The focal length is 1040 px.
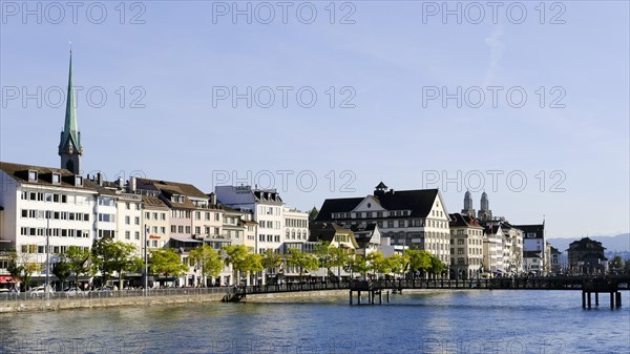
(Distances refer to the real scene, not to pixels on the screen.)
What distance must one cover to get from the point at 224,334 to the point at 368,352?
1210 centimetres

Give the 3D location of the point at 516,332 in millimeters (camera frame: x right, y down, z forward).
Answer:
(14255, 11017, 74000)

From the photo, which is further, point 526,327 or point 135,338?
point 526,327

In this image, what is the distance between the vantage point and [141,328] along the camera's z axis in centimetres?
7169

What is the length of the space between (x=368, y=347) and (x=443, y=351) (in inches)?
182

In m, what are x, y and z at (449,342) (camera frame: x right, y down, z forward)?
(8.63, 10.61, 66.75)

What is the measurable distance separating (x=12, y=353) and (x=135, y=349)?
702cm

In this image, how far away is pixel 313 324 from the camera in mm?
79062

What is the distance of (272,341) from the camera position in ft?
214

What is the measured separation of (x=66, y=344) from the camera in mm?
60125

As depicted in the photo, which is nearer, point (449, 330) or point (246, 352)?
point (246, 352)

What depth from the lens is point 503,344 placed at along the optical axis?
65812 mm

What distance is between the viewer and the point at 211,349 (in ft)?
197

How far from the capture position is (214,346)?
61.5 m

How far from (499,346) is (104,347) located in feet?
78.8

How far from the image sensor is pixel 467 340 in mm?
68000

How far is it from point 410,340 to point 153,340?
1648cm

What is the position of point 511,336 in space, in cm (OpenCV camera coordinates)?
(1334, 1082, 7075)

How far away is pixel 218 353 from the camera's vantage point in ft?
191

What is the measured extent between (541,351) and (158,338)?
23343 mm

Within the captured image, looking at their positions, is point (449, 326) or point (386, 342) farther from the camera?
point (449, 326)
